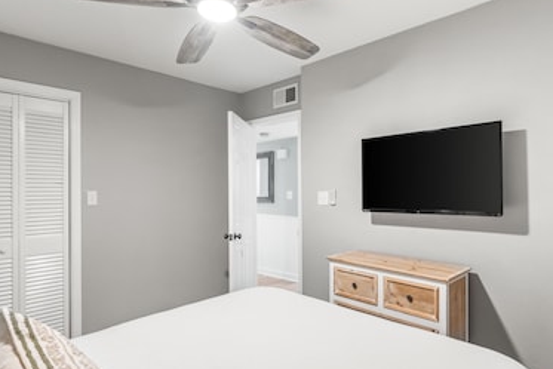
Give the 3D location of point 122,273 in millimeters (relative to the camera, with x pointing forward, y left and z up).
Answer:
(3330, 1351, -793)

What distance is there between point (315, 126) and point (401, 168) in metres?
0.96

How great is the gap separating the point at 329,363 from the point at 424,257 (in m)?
1.40

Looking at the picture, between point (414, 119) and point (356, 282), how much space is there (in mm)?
1207

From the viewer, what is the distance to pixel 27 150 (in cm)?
292

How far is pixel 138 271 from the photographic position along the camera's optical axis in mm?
3424

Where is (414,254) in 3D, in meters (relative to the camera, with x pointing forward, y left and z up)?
(2.47, -0.98, -0.49)

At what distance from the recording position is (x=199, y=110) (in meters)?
3.88

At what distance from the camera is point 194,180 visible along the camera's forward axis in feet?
12.5

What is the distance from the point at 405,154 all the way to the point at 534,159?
0.76 m

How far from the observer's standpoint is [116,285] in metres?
3.29

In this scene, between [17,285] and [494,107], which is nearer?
[494,107]

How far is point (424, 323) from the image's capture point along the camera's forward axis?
2.04 metres

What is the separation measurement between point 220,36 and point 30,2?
115cm

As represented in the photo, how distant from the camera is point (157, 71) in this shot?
3558mm

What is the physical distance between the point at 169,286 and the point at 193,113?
176 cm

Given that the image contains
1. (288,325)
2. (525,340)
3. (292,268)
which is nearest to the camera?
(288,325)

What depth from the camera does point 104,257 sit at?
10.6 ft

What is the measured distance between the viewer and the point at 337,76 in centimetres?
299

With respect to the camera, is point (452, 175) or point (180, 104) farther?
point (180, 104)

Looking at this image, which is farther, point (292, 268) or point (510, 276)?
point (292, 268)

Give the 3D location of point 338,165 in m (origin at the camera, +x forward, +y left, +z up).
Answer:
(2.98, -0.54, 0.16)

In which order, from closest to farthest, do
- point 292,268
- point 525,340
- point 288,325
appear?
point 288,325 < point 525,340 < point 292,268
